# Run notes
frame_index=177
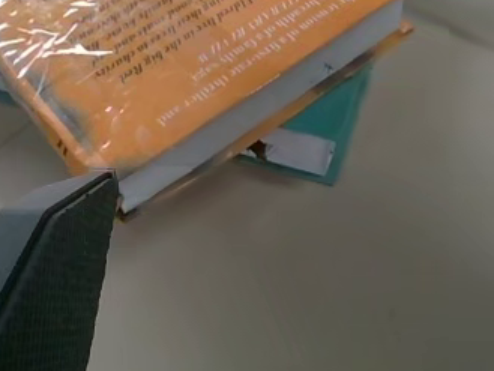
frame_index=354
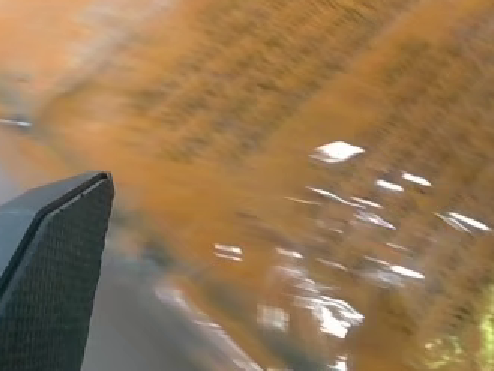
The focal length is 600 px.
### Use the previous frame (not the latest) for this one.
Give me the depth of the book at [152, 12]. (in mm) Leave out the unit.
242

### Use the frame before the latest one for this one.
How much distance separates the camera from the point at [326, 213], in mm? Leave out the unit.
244

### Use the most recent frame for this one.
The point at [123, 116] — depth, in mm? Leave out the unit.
128

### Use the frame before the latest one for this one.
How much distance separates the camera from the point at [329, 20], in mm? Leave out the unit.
230

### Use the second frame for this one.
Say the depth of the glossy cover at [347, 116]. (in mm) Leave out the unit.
138

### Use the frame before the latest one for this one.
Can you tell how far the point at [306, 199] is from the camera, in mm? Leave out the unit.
249

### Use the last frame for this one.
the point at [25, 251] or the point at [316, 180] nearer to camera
point at [25, 251]

